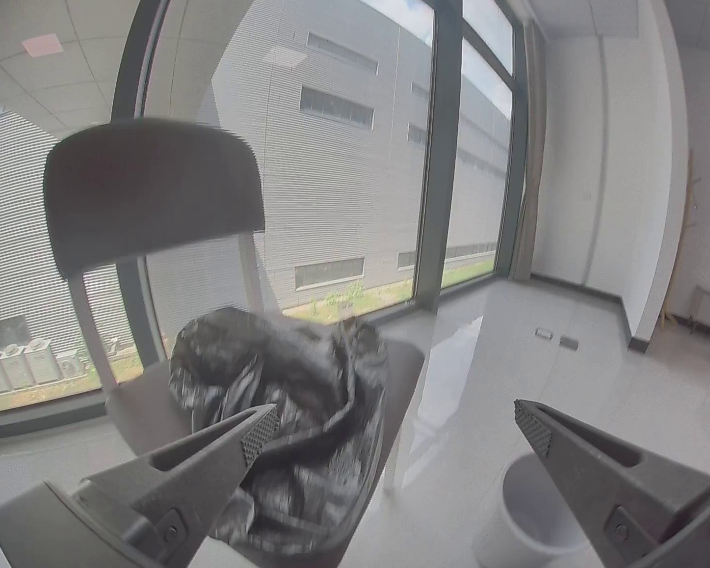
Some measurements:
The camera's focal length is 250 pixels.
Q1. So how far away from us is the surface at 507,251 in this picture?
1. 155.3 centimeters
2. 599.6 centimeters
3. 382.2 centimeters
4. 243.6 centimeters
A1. 4. 243.6 centimeters

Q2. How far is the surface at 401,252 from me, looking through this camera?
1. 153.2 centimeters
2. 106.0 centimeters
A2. 1. 153.2 centimeters

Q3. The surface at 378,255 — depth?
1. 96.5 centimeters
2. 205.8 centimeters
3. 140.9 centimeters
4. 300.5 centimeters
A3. 3. 140.9 centimeters

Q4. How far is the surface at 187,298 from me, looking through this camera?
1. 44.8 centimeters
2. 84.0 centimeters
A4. 2. 84.0 centimeters

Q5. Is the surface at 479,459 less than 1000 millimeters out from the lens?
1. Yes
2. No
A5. 1. Yes

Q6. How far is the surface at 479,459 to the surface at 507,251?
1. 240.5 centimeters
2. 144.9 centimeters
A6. 1. 240.5 centimeters

